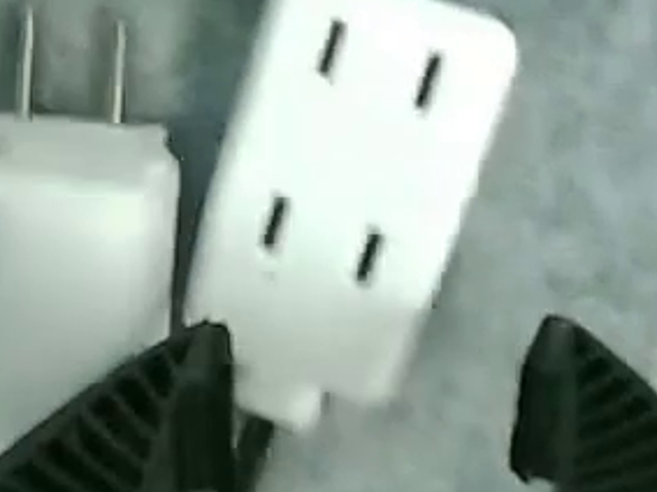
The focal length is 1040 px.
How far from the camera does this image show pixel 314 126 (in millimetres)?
126

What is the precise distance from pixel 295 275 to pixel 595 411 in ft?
0.132

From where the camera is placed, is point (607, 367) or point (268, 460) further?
point (268, 460)

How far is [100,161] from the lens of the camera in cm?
13.0

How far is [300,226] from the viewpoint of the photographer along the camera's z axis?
129mm

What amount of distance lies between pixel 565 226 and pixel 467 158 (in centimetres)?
2.3

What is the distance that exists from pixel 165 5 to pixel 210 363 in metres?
0.054

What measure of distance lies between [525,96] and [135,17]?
2.16 inches

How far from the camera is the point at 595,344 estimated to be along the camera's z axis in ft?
0.389

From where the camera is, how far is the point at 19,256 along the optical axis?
0.419 ft

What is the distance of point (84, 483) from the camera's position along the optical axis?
0.099m

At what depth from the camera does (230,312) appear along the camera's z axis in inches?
5.28

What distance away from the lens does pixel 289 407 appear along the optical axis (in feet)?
0.451

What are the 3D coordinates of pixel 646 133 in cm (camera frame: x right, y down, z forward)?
(4.2, -1.5, 13.7)

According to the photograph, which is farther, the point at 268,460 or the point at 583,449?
the point at 268,460

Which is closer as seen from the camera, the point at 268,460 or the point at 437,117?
the point at 437,117

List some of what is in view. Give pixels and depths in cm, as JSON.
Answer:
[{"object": "outlet block", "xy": [365, 149], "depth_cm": 12.6}]

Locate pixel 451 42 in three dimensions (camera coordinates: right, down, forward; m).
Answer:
(0.015, -0.024, 0.123)
